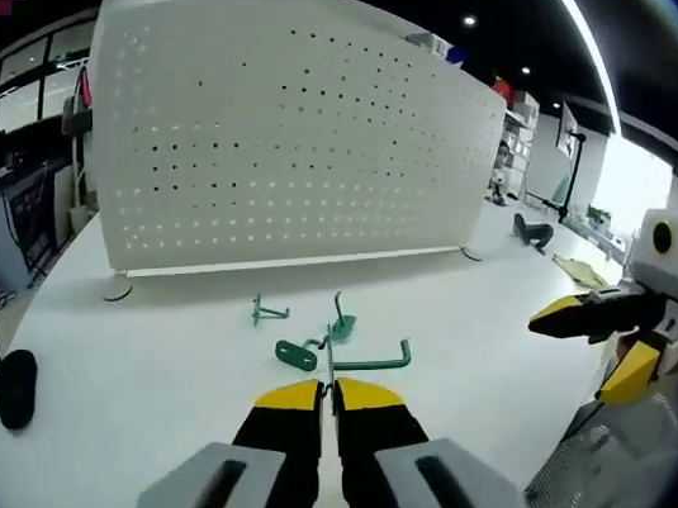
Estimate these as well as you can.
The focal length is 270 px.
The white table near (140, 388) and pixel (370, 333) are 26.0 centimeters apart.
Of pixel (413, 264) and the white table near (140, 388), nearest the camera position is the white table near (140, 388).
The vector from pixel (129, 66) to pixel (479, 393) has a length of 54.6 centimeters.
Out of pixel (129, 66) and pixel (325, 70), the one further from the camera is pixel (325, 70).
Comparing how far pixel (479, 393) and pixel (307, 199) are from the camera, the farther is pixel (307, 199).
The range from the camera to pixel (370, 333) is 30.9 centimeters.
